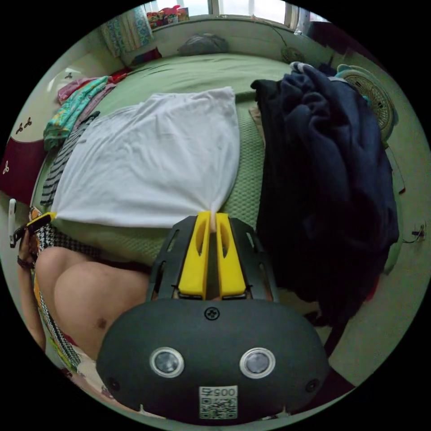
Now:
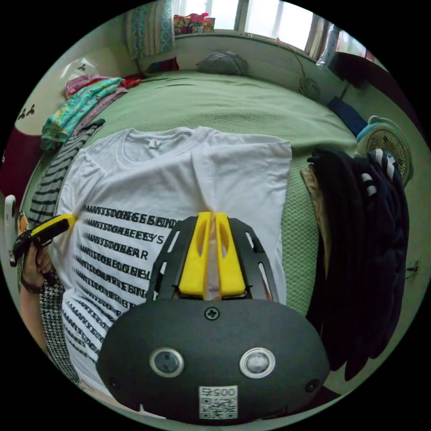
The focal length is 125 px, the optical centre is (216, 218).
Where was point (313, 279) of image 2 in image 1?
[261, 185]
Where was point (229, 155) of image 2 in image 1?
[185, 109]
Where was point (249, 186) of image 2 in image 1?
[197, 123]
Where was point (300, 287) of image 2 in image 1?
[243, 189]
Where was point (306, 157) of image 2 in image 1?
[259, 100]
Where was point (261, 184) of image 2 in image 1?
[206, 120]
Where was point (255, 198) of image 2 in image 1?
[200, 129]
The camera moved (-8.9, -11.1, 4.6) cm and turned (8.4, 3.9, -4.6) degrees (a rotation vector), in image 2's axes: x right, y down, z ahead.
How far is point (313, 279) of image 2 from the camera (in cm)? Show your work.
In image 1: (261, 185)
Lens distortion: too large to triangulate
Depth ≈ 14.2 cm
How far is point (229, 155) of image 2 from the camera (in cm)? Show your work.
In image 1: (185, 109)
Lens distortion: too large to triangulate
Depth ≈ 19.9 cm
